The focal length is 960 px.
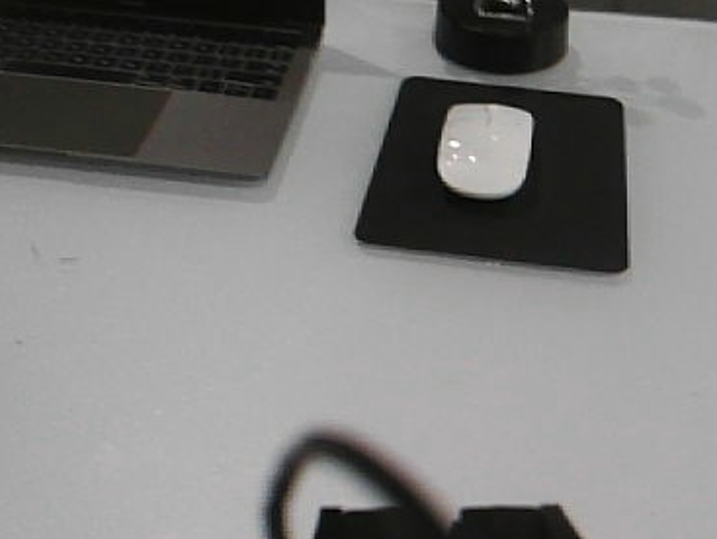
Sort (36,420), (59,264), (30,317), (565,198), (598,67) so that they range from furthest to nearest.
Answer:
(598,67) > (565,198) > (59,264) > (30,317) > (36,420)

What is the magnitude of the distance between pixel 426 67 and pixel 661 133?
187 millimetres

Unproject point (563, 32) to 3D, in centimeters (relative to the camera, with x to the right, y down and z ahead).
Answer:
(16.0, -18.4, 75.2)

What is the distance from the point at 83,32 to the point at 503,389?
1.510 feet

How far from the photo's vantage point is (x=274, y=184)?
624 mm

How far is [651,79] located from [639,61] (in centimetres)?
2.9

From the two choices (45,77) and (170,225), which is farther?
(45,77)

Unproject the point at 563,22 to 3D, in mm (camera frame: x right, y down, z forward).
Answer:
(159, -191, 748)

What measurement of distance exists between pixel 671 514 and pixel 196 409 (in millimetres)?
229

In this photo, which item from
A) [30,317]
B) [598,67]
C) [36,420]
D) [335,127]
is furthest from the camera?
[598,67]

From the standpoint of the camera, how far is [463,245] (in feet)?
1.880

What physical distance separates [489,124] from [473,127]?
1.2 cm

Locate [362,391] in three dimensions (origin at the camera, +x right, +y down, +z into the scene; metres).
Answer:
(0.002, 0.061, 0.481)

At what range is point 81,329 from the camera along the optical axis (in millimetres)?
516

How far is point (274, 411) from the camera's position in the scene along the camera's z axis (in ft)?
1.544

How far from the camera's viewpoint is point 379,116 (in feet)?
2.276

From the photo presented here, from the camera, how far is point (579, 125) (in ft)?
2.238

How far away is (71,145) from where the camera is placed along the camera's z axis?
0.638 m

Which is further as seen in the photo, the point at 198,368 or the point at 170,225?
the point at 170,225

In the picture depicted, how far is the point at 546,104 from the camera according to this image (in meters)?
0.705

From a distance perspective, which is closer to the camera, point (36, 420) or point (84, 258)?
point (36, 420)

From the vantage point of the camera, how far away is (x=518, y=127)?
25.01 inches

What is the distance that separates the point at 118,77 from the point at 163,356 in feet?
0.926
